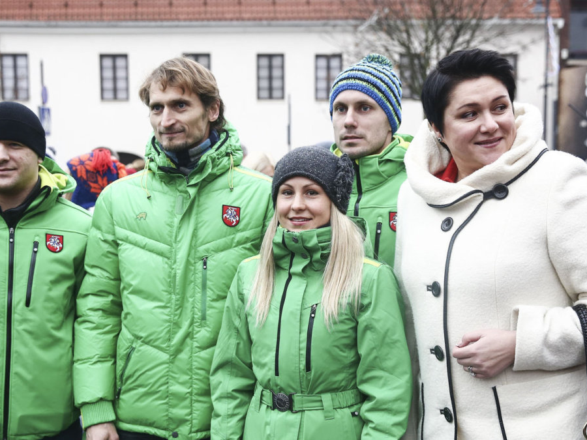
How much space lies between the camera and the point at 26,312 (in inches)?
115

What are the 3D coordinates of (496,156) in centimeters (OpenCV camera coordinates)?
(73, -23, 244)

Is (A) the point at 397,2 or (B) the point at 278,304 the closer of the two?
(B) the point at 278,304

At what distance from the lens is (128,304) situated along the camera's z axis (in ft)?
9.50

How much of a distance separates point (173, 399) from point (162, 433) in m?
0.15

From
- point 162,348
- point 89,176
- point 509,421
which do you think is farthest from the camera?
point 89,176

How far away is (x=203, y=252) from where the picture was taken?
2.89m

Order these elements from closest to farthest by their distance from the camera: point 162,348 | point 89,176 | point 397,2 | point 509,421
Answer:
point 509,421 < point 162,348 < point 89,176 < point 397,2

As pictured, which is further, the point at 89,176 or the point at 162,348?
the point at 89,176

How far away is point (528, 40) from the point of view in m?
25.8

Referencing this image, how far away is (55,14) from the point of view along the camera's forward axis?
998 inches

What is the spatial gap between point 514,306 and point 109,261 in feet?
5.56

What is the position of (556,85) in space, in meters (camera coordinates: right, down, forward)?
(9.29, -4.75, 24.09)

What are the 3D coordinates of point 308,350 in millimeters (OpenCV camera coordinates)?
(55, 494, 2533)

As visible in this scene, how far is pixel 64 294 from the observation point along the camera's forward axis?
9.86ft

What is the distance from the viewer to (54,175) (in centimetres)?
326

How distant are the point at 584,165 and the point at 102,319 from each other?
6.66 ft

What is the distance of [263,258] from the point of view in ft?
8.83

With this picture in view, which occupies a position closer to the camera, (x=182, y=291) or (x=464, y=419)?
(x=464, y=419)

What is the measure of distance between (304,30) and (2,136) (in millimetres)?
23961

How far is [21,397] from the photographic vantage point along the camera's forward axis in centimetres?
287

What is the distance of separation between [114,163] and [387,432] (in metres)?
4.33

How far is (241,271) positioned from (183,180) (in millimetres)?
523
